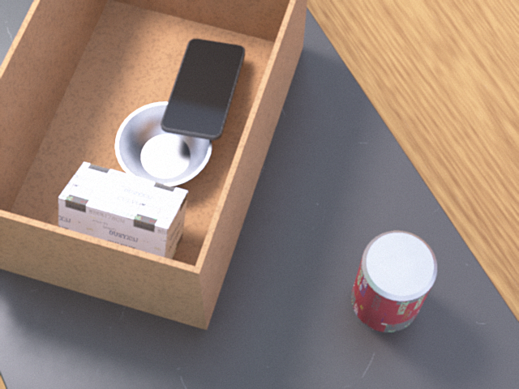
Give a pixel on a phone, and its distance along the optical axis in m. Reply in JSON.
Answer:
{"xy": [203, 89], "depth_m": 1.064}

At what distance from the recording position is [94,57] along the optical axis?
1128mm

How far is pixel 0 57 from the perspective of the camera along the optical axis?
1130 millimetres

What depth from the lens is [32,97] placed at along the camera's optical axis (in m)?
1.010

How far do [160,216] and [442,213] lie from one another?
324 millimetres

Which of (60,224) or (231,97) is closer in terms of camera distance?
(60,224)

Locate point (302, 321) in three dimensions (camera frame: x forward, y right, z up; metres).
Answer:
(0.989, 0.047, -0.136)

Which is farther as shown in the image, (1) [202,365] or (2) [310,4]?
(2) [310,4]

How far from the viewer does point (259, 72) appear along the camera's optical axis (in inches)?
44.15

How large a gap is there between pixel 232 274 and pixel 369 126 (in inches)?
9.74

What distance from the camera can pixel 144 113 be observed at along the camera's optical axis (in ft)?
3.487

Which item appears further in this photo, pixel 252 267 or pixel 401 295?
pixel 252 267

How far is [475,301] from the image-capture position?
1.001 meters

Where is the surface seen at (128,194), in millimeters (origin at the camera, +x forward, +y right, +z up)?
(965, -137, 0)

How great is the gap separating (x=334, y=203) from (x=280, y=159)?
8.3 cm

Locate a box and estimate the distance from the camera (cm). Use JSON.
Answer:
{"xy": [124, 210], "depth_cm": 94.6}

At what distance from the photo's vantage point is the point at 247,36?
1.144 m

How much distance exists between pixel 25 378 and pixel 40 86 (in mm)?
318

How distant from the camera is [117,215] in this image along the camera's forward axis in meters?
0.940
